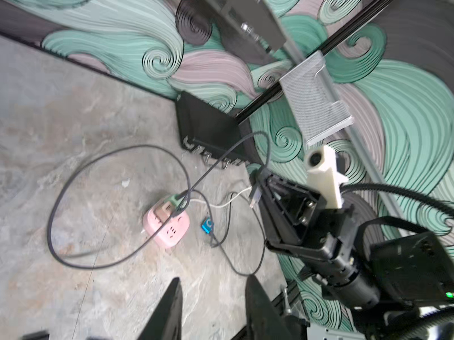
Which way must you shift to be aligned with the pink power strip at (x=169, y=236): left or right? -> left
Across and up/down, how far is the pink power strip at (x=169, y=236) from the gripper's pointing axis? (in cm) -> left by 10.3, then down by 23.4
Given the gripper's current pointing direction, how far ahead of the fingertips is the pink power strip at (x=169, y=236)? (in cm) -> 27.2
